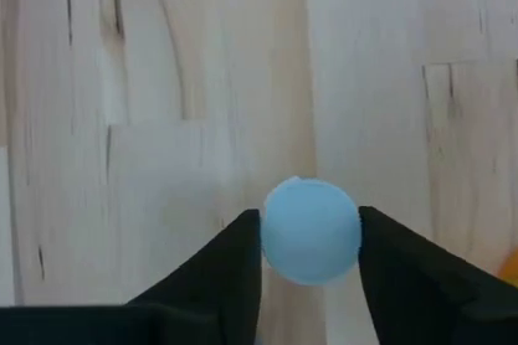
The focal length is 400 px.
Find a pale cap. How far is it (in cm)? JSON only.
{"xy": [311, 231], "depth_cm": 9.8}
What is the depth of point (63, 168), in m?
0.170
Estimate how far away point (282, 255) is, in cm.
9.8
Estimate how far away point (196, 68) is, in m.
0.167
